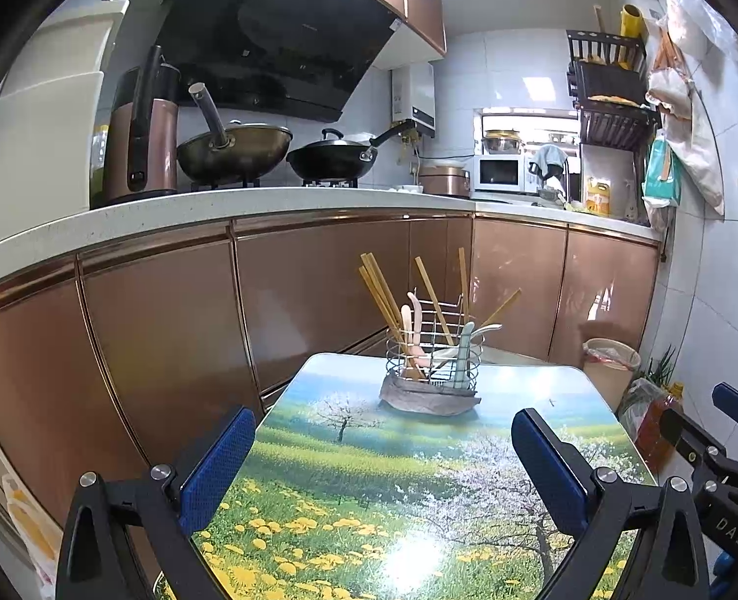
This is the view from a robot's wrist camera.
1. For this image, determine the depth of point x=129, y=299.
33.0 cm
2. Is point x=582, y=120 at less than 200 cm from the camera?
yes
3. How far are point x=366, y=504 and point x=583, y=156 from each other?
196.4 cm
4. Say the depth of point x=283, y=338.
58.3 cm
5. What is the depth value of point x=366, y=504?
28.8 cm
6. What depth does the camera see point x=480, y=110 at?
163.5 cm
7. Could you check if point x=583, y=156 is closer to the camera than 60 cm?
no
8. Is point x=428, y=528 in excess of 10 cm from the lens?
yes
